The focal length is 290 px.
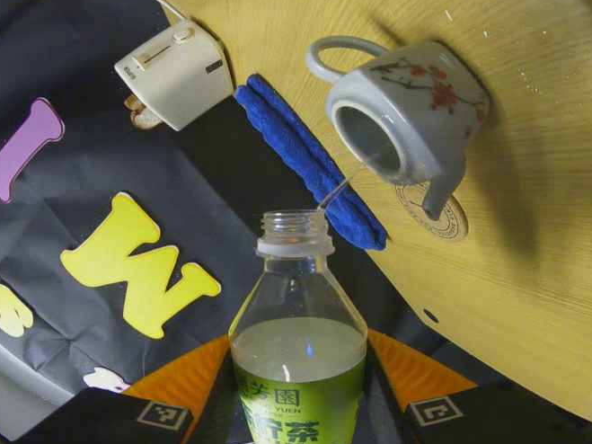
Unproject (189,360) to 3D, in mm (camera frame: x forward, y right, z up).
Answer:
(102, -45, -67)

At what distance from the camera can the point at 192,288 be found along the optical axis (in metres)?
0.620

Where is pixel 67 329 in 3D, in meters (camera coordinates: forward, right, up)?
(0.578, -0.658, -0.356)

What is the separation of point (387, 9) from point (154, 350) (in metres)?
0.852

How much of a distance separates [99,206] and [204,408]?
0.661m

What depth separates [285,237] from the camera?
0.108m

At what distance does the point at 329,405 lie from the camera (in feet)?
0.306

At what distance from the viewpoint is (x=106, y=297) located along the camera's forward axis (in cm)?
59.0

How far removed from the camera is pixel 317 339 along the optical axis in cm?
9.9

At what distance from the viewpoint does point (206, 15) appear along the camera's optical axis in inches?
11.80

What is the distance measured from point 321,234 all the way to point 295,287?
0.084 feet

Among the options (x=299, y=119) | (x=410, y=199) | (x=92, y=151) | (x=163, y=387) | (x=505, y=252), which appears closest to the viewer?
(x=163, y=387)

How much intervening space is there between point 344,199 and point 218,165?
32.1cm

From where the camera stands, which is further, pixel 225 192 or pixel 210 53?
pixel 225 192

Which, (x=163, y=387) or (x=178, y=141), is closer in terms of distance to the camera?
(x=163, y=387)

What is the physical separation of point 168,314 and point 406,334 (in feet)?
2.168

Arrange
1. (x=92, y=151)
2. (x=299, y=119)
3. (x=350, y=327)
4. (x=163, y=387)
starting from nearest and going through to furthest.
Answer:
(x=163, y=387)
(x=350, y=327)
(x=299, y=119)
(x=92, y=151)

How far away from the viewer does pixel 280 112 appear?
0.361 m

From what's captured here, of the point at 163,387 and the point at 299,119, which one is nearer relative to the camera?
the point at 163,387

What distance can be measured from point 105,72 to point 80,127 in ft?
0.537

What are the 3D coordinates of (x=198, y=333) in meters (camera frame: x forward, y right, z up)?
(0.641, -0.242, -0.316)

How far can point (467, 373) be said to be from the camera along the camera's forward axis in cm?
64.5

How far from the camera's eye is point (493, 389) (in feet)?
0.199
